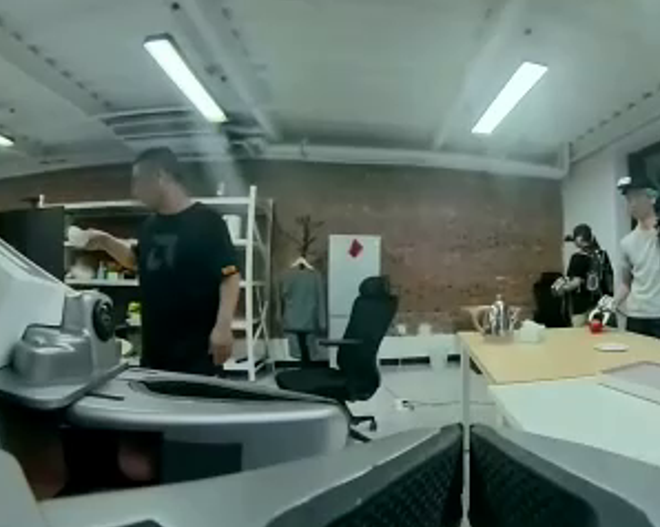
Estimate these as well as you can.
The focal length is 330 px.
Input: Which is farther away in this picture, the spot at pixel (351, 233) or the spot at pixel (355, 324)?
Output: The spot at pixel (351, 233), it's more distant.
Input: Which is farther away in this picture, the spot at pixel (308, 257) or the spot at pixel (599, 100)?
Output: The spot at pixel (308, 257), it's more distant.
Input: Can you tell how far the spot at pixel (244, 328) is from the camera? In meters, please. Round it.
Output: Approximately 3.7 meters.
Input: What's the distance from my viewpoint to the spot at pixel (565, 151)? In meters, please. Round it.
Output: The spot at pixel (565, 151) sits about 3.5 meters away.
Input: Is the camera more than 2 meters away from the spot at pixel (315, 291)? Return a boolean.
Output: True
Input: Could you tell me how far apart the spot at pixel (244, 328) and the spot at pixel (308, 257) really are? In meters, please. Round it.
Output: Best guess: 1.1 meters.
